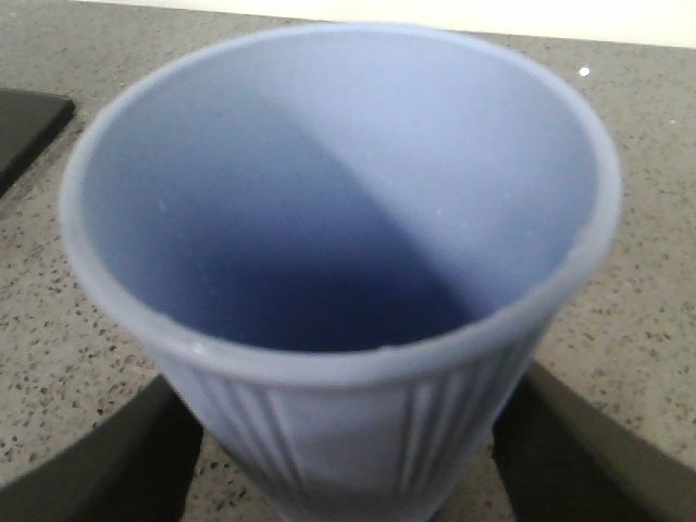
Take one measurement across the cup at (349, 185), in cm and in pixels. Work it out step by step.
Physical size ≈ 8.6 cm
Edges: (198, 417), (450, 32)
Apparent size = √((450 − 198)² + (417 − 32)²) = 460 px
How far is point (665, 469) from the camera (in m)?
0.074
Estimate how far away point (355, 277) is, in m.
0.148
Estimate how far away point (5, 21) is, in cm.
34.9
